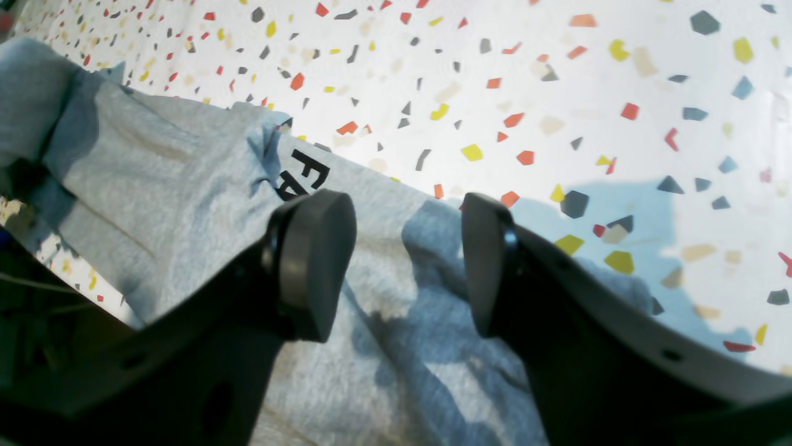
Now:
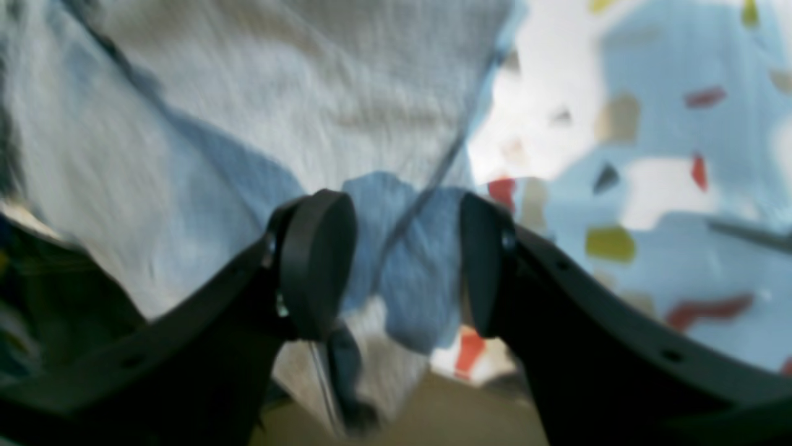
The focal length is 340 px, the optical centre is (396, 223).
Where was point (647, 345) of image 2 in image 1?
on the gripper
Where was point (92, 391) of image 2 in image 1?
on the gripper
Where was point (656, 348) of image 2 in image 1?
on the gripper
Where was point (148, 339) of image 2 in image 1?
on the gripper
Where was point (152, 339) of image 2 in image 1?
on the gripper
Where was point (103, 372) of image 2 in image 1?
on the gripper
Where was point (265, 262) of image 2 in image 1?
on the gripper
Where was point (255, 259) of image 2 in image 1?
on the gripper
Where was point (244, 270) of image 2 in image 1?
on the gripper
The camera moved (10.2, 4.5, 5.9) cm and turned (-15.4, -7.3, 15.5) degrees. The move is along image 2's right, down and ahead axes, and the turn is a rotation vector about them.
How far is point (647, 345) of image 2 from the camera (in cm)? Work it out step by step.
In image 1: it moves with the camera, so can't triangulate
Estimated depth ≈ 5.4 cm
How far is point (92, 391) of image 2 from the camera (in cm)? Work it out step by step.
In image 1: it moves with the camera, so can't triangulate
Estimated depth ≈ 4.7 cm
